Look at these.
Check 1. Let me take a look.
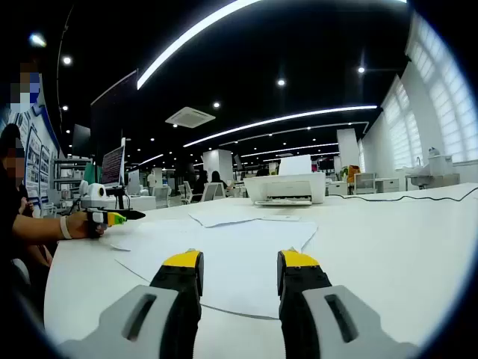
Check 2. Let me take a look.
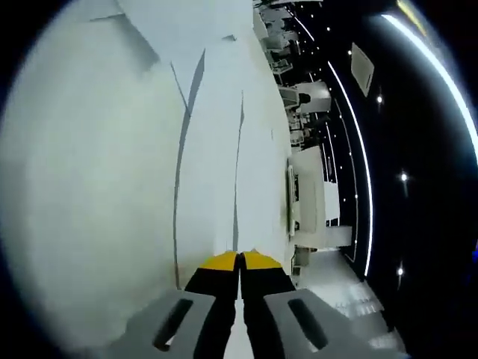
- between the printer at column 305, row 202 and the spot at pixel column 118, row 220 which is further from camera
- It would be the printer at column 305, row 202.
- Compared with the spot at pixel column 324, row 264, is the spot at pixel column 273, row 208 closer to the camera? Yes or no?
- Yes.
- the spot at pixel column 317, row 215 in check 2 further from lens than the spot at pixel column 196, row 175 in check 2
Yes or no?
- Yes.
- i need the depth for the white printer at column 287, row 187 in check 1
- That's 75.9 cm.
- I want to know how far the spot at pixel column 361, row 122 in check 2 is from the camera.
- It's about 305.9 cm away.
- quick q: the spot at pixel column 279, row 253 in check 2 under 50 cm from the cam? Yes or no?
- Yes.
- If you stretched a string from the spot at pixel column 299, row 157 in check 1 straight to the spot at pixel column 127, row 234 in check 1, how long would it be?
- Just about 104.8 cm.
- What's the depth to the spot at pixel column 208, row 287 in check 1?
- Its depth is about 15.4 cm.
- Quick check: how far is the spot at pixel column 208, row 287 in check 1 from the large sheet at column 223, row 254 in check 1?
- About 9.9 cm apart.
